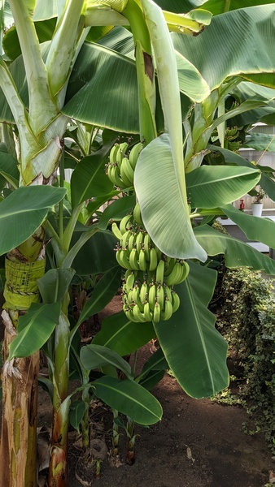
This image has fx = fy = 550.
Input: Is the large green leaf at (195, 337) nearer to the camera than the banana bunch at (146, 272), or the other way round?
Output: banana bunch
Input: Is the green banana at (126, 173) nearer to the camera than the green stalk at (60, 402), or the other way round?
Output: green banana
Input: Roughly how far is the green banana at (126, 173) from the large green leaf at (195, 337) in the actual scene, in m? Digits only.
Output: 0.95
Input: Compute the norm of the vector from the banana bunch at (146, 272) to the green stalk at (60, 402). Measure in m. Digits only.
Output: 1.16
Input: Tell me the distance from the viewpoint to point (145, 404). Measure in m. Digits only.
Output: 2.84
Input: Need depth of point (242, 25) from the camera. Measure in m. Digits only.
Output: 2.50
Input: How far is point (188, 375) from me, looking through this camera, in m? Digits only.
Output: 2.56
